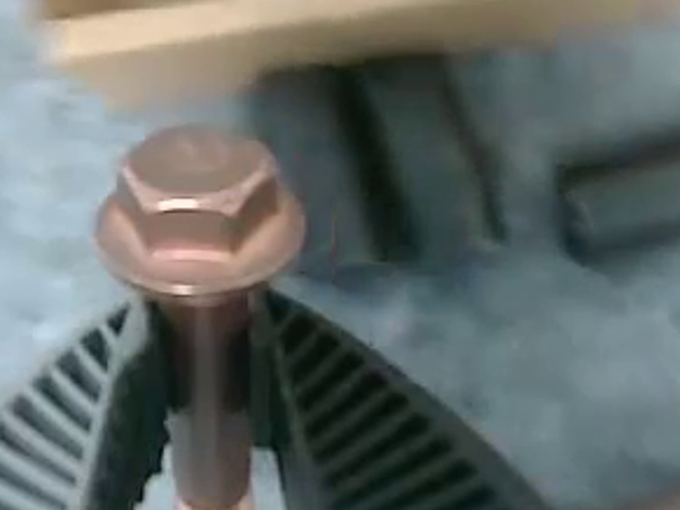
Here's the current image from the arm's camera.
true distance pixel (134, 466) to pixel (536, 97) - 11.0 centimetres
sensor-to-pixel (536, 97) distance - 19.0 centimetres
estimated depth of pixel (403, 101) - 18.4 centimetres
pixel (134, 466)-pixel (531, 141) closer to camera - pixel (134, 466)
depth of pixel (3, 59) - 19.5 centimetres
